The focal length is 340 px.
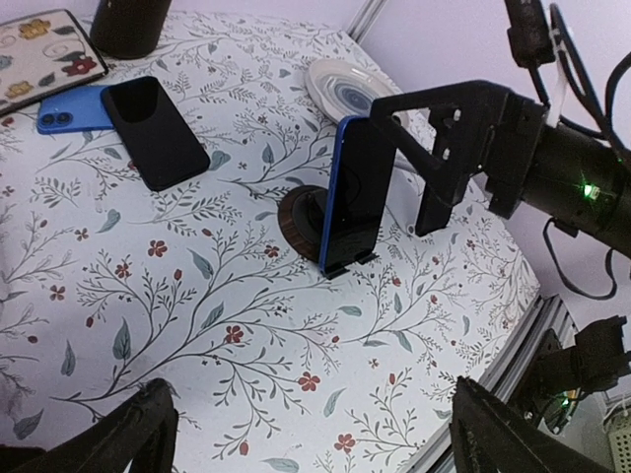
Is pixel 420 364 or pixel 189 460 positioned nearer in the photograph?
pixel 189 460

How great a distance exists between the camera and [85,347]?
197mm

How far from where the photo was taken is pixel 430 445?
27.1 cm

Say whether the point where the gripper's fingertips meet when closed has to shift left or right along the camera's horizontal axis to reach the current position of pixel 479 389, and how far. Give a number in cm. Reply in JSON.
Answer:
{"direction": "right", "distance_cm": 4.7}

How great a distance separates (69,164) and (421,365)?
15.84 inches

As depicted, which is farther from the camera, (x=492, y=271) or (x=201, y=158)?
(x=492, y=271)

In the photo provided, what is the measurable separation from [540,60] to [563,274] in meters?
0.529

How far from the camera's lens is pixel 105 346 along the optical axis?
0.205 meters

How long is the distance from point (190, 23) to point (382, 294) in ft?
1.655

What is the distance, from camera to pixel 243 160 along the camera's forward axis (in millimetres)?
353

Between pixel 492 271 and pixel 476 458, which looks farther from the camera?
pixel 492 271

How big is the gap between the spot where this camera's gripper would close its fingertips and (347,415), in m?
0.198

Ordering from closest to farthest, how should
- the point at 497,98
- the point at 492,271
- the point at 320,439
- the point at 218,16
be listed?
the point at 497,98 → the point at 320,439 → the point at 492,271 → the point at 218,16

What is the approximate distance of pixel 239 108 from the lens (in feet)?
1.289

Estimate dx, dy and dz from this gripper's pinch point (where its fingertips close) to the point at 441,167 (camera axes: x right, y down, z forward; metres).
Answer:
(0.067, -0.086, 0.072)

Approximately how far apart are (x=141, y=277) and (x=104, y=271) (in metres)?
0.032

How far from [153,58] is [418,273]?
1.445 feet

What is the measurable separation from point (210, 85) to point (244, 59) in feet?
0.315

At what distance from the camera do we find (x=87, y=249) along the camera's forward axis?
0.763 ft

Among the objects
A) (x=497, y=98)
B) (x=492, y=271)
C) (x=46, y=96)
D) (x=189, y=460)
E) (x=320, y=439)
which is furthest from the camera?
(x=492, y=271)

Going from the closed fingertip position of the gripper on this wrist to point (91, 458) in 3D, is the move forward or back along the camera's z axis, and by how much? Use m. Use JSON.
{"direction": "back", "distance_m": 0.044}

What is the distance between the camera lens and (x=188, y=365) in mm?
227

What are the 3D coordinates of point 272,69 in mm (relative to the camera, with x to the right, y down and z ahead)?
(-61, -248, 471)

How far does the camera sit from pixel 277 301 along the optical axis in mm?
288

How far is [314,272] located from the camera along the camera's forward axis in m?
0.320

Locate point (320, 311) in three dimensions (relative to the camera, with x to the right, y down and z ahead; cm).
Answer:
(0.8, 7.3, 30.1)

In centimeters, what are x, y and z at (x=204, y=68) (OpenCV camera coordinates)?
(-14.7, -22.3, 40.8)
